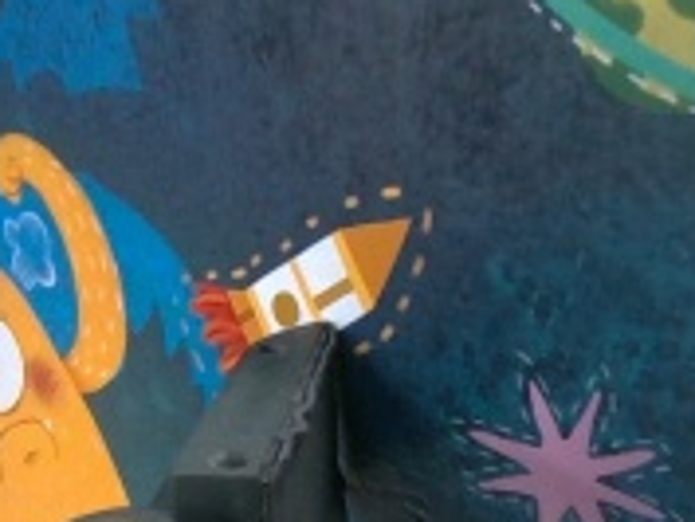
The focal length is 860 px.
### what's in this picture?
A cartoon space scene with a rocket, a spiky star and part of an orange character, with a dark gripper part in front of it.

### How far would I have to move to get from pixel <119, 25> to pixel <139, 339> in a straight line, in cm? No need to be exact. Spell it out.
Five centimetres.

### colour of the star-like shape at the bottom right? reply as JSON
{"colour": "purple"}

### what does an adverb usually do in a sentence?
It modifies a verb, an adjective or another adverb.

### From this vantage point, how far off is pixel <147, 292>, in cm? No need to be exact. Spell it out.
Twelve centimetres.

### Which lies at a shorter distance from the camera: pixel <96, 284> or pixel <119, 25>?
Pixel <119, 25>.

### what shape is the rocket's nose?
pointed, like a triangle

### Need the farther of pixel <139, 339> and the spot seen at <481, 225> from the camera.
Pixel <139, 339>.

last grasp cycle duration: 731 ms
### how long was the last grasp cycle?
731 ms

